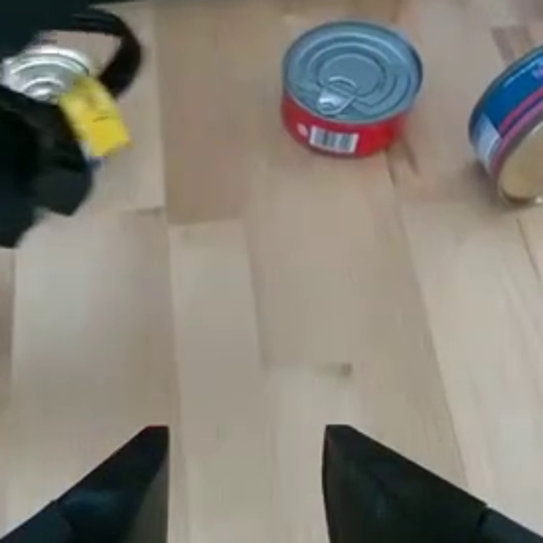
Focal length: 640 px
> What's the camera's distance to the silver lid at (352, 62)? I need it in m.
0.395 m
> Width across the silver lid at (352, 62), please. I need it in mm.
83 mm
